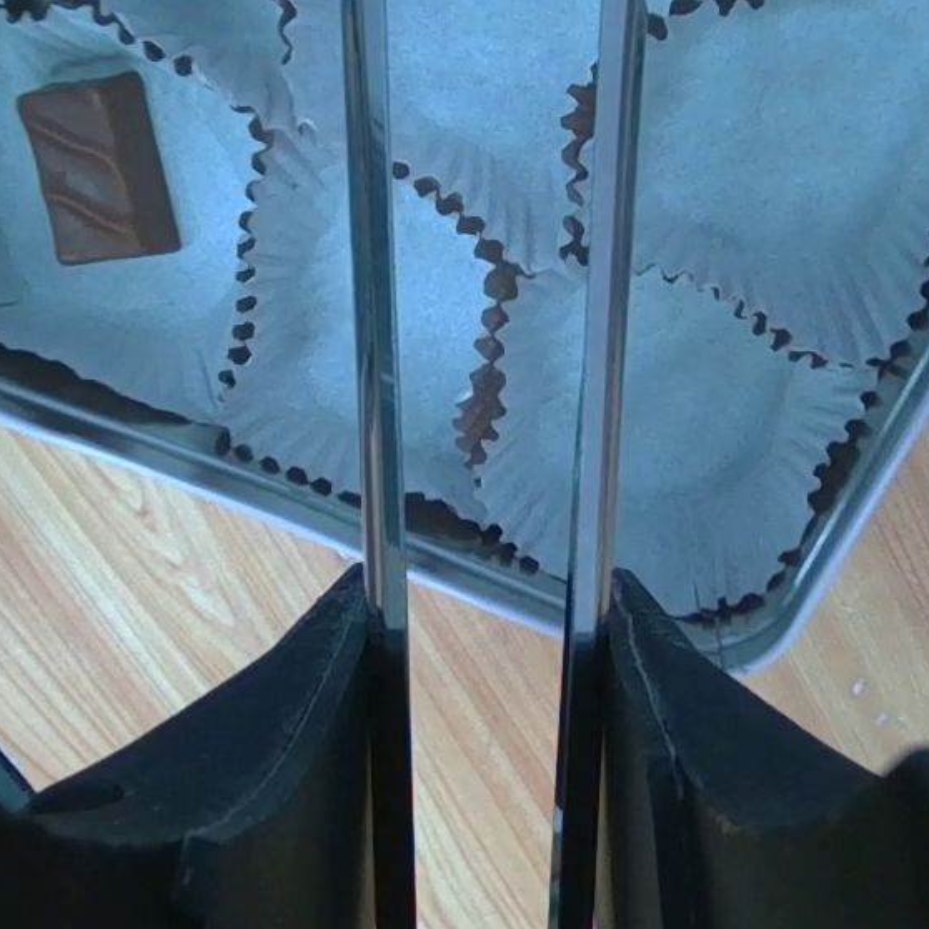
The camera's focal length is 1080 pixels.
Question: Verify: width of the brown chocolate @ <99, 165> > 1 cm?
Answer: Yep

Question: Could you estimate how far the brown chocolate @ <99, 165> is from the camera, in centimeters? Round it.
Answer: 20 cm

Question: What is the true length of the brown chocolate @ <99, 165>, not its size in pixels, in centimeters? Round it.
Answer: 3 cm

